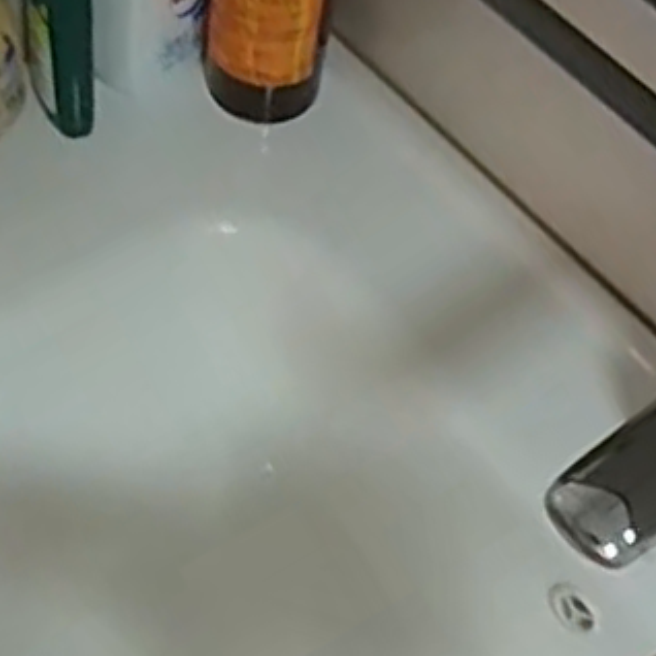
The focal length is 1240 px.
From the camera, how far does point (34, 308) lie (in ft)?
2.308

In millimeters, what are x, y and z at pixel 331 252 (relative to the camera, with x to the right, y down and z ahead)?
(2, -44, 723)

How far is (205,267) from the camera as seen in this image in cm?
72.0

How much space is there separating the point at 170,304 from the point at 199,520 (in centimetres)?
12.6

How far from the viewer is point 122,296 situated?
71.2 cm

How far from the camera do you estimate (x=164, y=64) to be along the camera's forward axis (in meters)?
0.744

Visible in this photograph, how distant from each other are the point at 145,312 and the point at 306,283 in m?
0.095

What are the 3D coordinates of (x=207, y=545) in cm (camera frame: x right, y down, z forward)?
(-7.0, 12.6, 72.4)

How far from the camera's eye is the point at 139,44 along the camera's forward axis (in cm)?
73.3

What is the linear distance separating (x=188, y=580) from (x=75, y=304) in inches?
6.85

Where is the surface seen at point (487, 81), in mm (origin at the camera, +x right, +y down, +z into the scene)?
(102, -158, 789)

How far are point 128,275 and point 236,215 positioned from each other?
0.073 meters

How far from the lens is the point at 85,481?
0.716 m

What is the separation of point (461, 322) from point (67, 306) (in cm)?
22.6

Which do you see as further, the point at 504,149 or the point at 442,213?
the point at 504,149

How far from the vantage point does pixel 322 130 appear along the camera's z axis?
2.488 feet

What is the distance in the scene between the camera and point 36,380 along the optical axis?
2.306 ft

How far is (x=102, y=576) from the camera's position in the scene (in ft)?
2.382

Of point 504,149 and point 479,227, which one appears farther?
point 504,149

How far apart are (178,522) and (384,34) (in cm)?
33.2
